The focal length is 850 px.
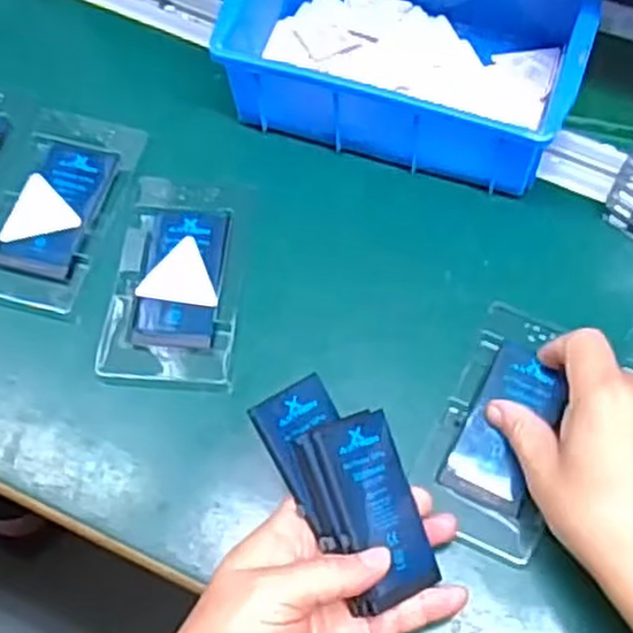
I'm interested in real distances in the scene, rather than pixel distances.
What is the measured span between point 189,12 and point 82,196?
6.40 inches

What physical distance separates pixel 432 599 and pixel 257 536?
3.39 inches

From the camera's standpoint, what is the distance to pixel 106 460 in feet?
1.464

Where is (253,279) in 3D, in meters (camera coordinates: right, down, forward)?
(-0.035, -0.021, 0.482)

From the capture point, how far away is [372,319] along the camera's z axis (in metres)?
0.471

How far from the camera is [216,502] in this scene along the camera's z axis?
0.435 m

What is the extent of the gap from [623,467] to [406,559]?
0.348ft

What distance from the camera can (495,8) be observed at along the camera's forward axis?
21.15 inches

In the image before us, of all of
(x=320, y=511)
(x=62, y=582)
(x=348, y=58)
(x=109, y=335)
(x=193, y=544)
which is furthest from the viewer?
(x=62, y=582)

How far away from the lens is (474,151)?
463mm

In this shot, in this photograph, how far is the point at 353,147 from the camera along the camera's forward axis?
0.509m

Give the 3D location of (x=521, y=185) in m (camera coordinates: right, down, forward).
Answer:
(0.118, -0.075, 0.486)

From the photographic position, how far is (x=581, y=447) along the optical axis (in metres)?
0.362

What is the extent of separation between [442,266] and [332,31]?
165 mm

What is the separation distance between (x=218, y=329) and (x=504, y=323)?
0.158m

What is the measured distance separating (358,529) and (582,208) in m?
0.240

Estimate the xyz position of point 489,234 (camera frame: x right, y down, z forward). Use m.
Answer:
(0.101, -0.048, 0.489)

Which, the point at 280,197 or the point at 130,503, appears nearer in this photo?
the point at 130,503

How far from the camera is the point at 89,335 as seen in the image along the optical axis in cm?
47.4

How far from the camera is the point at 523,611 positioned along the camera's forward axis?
0.400 meters

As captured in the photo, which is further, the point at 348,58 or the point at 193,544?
the point at 348,58

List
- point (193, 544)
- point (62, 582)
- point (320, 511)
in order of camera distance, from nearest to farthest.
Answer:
point (320, 511), point (193, 544), point (62, 582)
